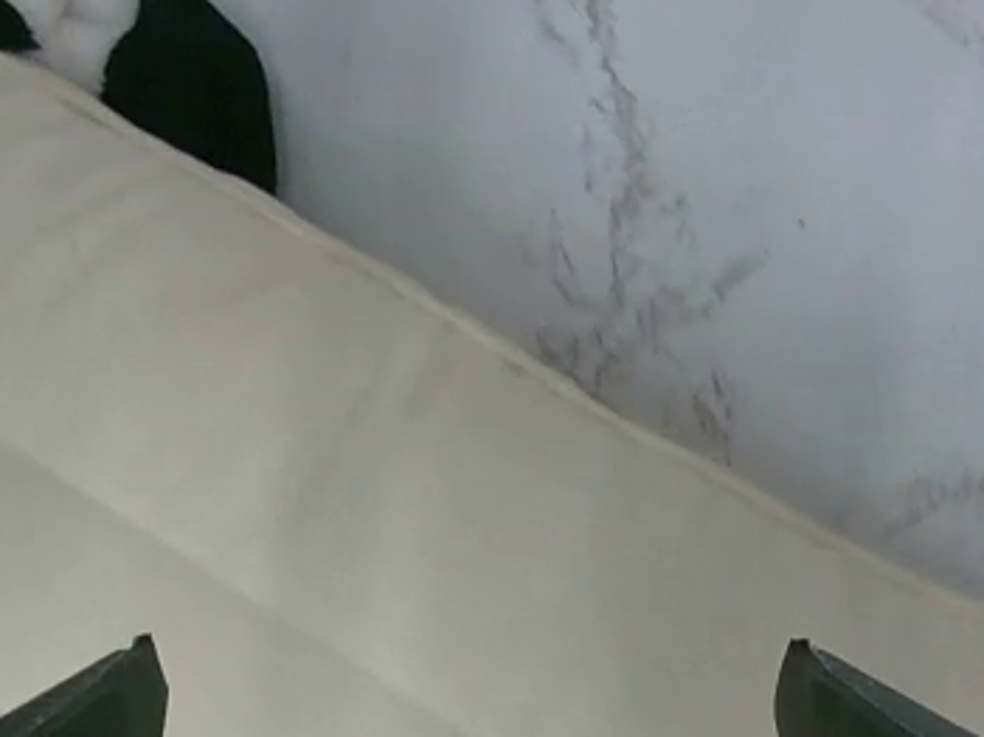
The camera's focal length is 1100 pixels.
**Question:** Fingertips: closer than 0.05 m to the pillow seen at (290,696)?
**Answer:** Nope

